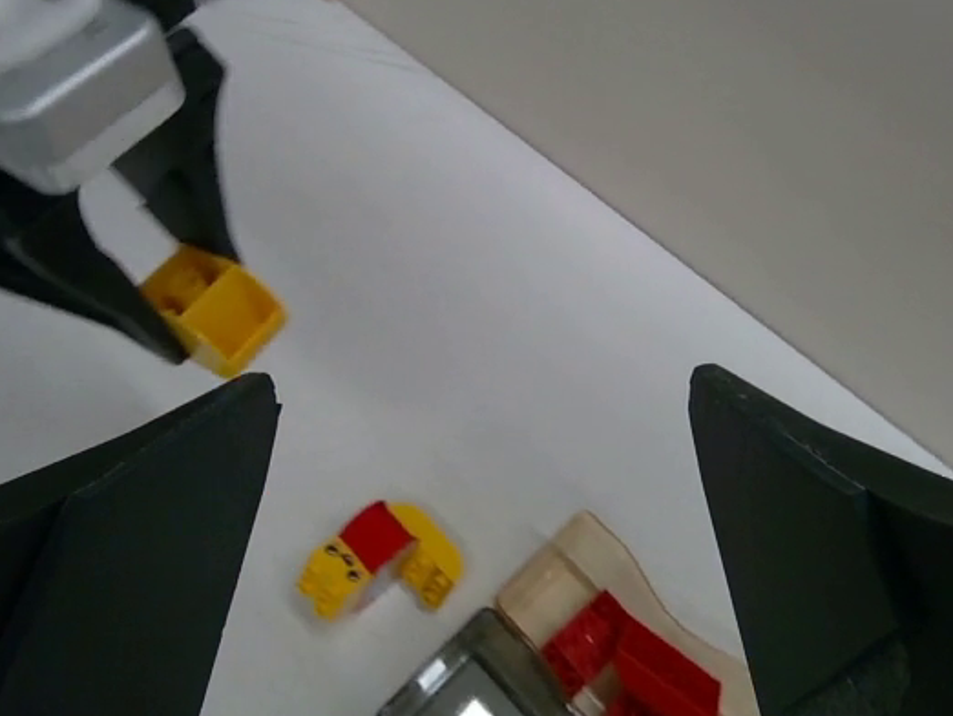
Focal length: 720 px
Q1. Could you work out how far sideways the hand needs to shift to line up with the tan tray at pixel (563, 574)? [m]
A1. Right 0.041 m.

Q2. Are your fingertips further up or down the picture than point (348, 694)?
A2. Up.

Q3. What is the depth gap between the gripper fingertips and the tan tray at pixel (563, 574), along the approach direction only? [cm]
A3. 7.7 cm.

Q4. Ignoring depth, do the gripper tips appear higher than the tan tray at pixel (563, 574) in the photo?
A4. Yes.

